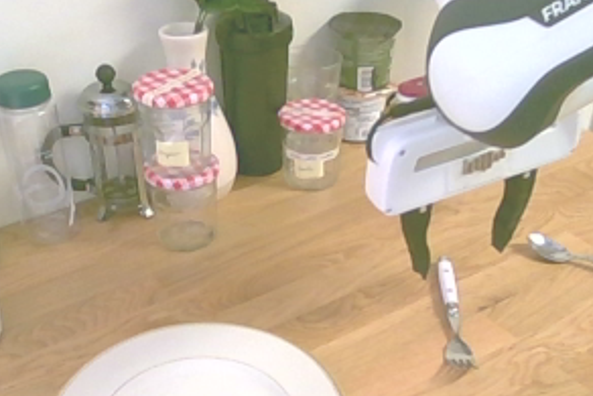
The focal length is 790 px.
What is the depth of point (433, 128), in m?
0.634
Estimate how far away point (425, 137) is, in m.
0.634
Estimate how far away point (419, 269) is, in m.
0.750
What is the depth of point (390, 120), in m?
0.627
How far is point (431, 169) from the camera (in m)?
0.658
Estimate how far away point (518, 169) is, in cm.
69.5
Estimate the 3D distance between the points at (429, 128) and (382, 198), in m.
0.067
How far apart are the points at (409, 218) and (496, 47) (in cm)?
26.5
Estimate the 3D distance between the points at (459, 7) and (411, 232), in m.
0.273
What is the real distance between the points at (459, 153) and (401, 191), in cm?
5.9
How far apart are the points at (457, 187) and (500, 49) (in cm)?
23.4
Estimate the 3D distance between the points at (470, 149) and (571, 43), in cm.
23.6
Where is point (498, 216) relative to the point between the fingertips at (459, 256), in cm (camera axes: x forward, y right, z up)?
-1.2, 3.4, 3.8
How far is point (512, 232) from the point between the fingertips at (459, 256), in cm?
5.4
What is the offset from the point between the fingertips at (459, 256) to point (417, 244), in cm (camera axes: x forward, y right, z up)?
-4.7, -5.1, 0.9
